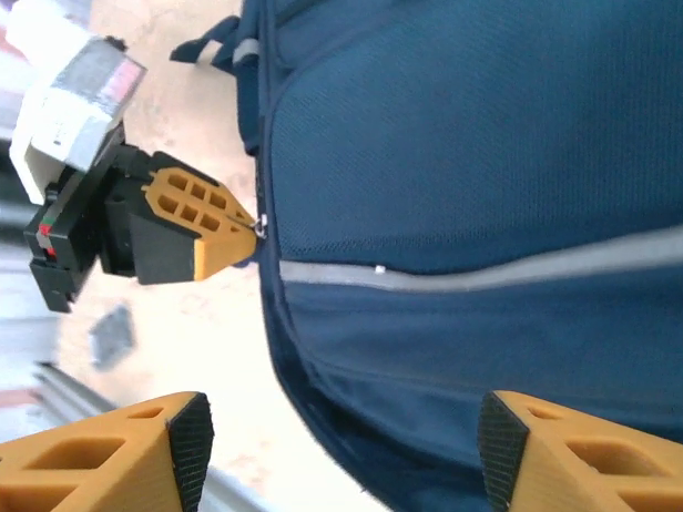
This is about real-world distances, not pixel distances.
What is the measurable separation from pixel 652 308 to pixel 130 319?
49.7 centimetres

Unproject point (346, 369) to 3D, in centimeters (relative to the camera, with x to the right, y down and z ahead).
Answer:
(0.2, 5.2, 20.1)

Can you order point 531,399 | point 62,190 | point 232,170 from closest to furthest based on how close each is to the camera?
point 531,399
point 62,190
point 232,170

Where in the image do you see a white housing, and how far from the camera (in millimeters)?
[51,124], 171 millimeters

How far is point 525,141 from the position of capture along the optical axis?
15.4 cm

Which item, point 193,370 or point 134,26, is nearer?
point 193,370

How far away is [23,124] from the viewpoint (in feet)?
0.572

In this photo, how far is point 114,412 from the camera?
0.080 meters

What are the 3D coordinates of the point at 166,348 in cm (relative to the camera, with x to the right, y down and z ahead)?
(-17.7, 9.4, 44.1)

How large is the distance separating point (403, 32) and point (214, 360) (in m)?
0.310

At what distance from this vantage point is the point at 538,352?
0.148 metres

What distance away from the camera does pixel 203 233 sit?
229 mm

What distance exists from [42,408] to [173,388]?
1.276 ft

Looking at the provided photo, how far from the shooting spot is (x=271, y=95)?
26.2 cm

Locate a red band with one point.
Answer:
(125, 80)

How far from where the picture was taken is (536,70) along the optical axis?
0.154 m

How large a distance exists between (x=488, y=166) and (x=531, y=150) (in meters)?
0.016

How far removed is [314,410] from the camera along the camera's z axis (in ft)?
0.720

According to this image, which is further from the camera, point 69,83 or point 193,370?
point 193,370
